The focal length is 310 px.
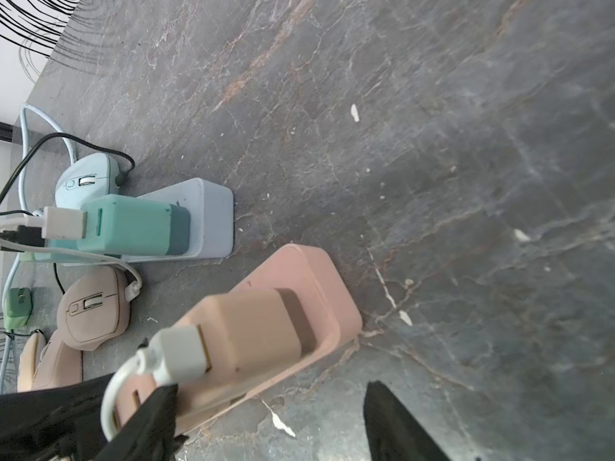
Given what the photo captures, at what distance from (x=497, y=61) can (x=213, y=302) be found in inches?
5.13

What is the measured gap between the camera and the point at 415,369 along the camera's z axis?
0.420ft

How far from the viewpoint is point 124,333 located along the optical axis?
0.844ft

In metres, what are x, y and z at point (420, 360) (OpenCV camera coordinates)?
(0.043, 0.047, 0.128)

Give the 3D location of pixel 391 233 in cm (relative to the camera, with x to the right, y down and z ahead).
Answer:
(3.5, 0.1, 13.8)

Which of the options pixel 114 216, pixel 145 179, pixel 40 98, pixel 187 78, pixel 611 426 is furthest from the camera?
pixel 40 98

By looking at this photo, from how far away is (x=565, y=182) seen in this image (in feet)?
0.356

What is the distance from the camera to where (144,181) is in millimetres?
260

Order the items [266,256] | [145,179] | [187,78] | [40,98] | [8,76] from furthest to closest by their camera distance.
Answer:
[8,76], [40,98], [145,179], [187,78], [266,256]

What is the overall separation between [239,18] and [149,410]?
22.2cm

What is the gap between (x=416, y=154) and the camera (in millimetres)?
134

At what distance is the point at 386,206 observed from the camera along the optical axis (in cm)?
13.9

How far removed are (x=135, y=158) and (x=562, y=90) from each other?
29.6cm

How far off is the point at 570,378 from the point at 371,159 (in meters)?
0.097

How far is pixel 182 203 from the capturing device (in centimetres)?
17.6

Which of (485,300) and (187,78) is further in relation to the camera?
(187,78)

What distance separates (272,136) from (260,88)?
33mm

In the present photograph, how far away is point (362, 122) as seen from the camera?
149 millimetres

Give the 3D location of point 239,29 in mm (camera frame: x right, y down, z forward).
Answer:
(-47, -129, 205)

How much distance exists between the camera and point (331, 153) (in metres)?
0.157

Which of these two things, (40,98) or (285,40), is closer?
(285,40)

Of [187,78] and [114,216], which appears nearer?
[114,216]
